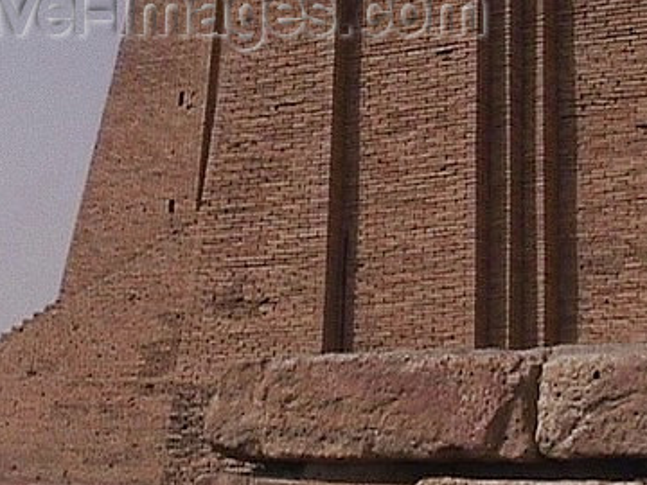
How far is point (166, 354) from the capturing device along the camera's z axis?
16.8 m

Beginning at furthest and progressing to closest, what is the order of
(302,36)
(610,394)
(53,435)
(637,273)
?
(53,435), (302,36), (637,273), (610,394)

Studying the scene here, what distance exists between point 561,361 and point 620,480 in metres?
0.31

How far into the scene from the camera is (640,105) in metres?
9.81

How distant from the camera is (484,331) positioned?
9782 millimetres

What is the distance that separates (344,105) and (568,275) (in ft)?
8.05

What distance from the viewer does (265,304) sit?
417 inches

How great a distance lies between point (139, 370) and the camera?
1704cm

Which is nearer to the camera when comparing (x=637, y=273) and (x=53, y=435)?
(x=637, y=273)

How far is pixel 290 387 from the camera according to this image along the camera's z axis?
3347 mm

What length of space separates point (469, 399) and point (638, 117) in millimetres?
7159

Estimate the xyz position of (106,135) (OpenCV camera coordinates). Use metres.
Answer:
(-3.27, -1.62, 19.42)

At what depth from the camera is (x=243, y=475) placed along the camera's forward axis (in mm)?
3470

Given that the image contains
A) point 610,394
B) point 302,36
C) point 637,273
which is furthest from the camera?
point 302,36

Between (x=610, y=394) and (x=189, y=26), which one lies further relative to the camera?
(x=189, y=26)

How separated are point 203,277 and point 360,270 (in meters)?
1.50

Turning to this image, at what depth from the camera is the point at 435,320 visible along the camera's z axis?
9.94m

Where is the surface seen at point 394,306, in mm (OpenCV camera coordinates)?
(568, 510, 10168)

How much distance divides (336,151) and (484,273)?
1.72 metres

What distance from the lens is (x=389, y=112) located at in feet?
35.1

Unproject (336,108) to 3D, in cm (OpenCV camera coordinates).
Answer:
(11, -113, 1079)

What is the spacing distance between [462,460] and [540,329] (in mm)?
6798

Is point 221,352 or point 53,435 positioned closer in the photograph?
point 221,352
